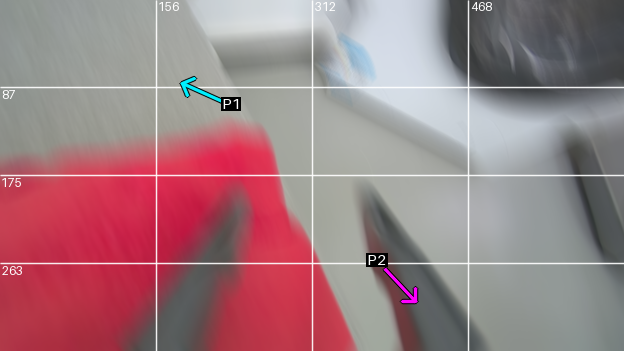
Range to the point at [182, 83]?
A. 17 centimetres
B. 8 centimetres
A
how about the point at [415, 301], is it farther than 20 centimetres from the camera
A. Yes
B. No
B
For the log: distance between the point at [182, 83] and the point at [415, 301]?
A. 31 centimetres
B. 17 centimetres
B
